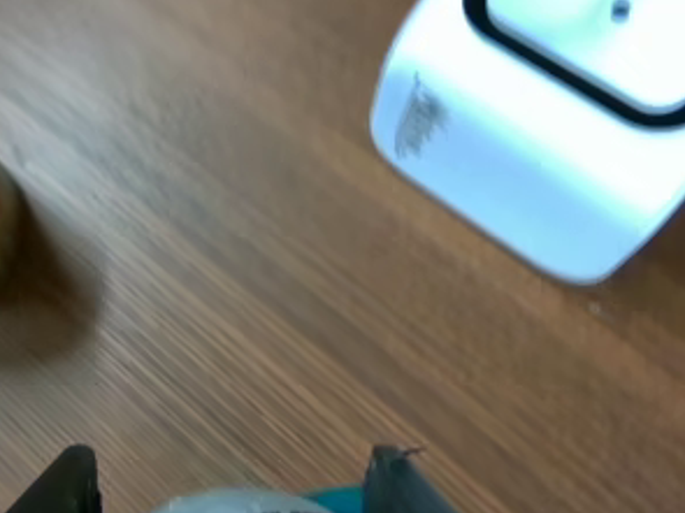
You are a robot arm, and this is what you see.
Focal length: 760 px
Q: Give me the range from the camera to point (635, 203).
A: about 8.3 inches
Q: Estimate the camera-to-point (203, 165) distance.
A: about 10.8 inches
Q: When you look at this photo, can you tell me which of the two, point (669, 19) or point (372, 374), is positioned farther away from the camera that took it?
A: point (372, 374)
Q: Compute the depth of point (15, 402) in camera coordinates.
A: about 9.7 inches
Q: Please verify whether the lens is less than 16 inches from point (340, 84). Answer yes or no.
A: yes
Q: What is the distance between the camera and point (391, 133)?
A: about 10.1 inches
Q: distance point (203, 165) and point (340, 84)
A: about 2.4 inches
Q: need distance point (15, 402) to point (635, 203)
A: about 8.0 inches
